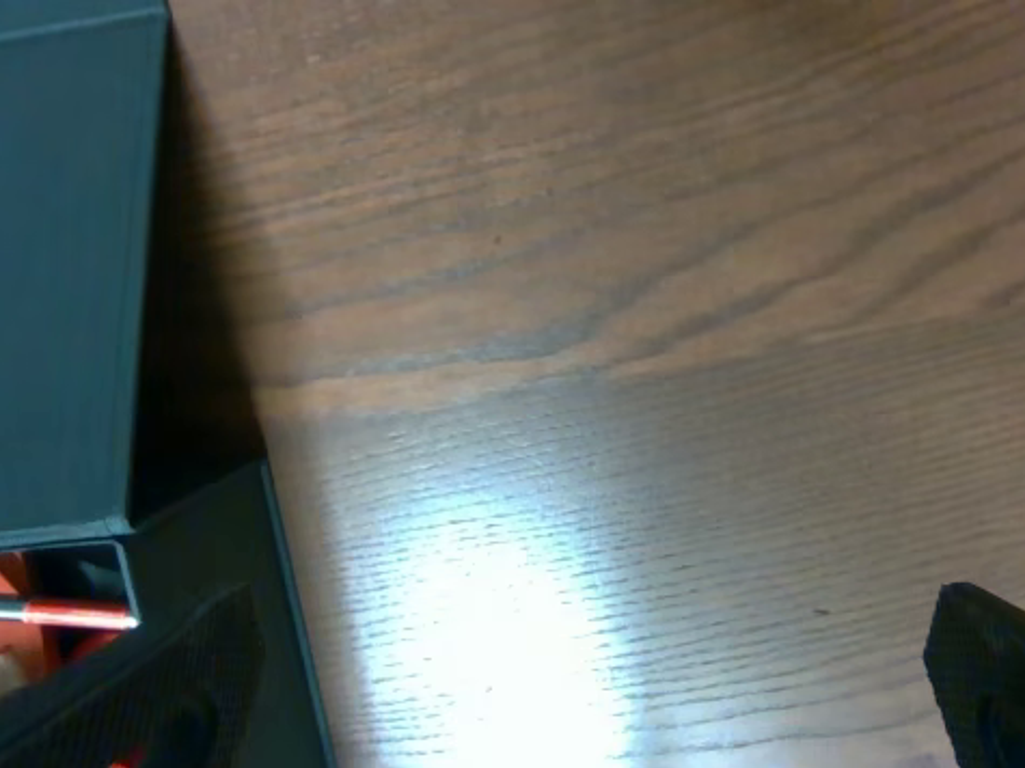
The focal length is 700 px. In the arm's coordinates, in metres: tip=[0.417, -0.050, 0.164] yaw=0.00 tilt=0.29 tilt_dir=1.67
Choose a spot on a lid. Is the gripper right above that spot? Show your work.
Lid: pixel (31, 72)
Going straight down, the gripper lands at: (604, 410)
Offset right in the picture ≈ -0.206 m
Offset up in the picture ≈ 0.122 m
Picture right, in the arm's axes = (cos(yaw), sin(yaw)) = (cos(0.00), sin(0.00)) = (1.000, 0.000)
Picture up, in the arm's axes = (-sin(yaw), cos(yaw)) = (0.000, 1.000)
Move = offset right × picture right + offset up × picture up = -0.206 × (1.000, 0.000) + 0.122 × (0.000, 1.000) = (-0.206, 0.122) m
Goal = tip + move = (0.417, -0.050) + (-0.206, 0.122) = (0.211, 0.072) m
Distance to move = √((-0.206)² + 0.122²) = 0.239 m
Lined up (within 0.02 m)? 0.239 ≥ 0.02, so no
